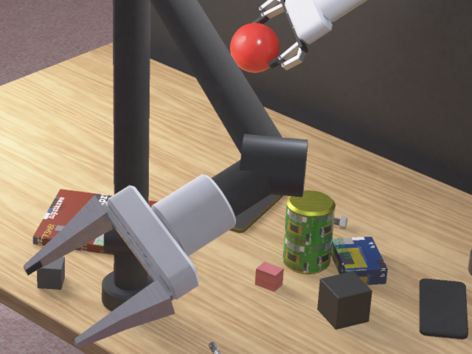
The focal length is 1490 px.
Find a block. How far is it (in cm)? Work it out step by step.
Location: (269, 276)
Endpoints: (255, 271), (282, 281)
Apparent size = √((282 − 255)² + (281 − 271)²) = 29 px
Physical size ≈ 4.3 cm
Distance = focal length × physical size ÷ apparent size = 1490 × 4.3 ÷ 29 = 220.9 cm
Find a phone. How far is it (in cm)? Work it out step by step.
Location: (442, 309)
Endpoints: (419, 308), (466, 308)
Apparent size = 466 − 419 = 47 px
Physical size ≈ 7.1 cm
Distance = focal length × physical size ÷ apparent size = 1490 × 7.1 ÷ 47 = 225.1 cm
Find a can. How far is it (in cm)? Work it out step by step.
Location: (308, 232)
Endpoints: (305, 274), (312, 190)
Apparent size = √((312 − 305)² + (274 − 190)²) = 84 px
Physical size ≈ 12.7 cm
Distance = focal length × physical size ÷ apparent size = 1490 × 12.7 ÷ 84 = 225.3 cm
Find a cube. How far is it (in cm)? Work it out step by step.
Location: (344, 300)
Endpoints: (338, 274), (350, 325)
Apparent size = √((350 − 338)² + (325 − 274)²) = 52 px
Physical size ≈ 7.6 cm
Distance = focal length × physical size ÷ apparent size = 1490 × 7.6 ÷ 52 = 217.8 cm
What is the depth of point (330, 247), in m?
2.28
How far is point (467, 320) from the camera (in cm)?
218.1
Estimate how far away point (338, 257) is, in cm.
228.4
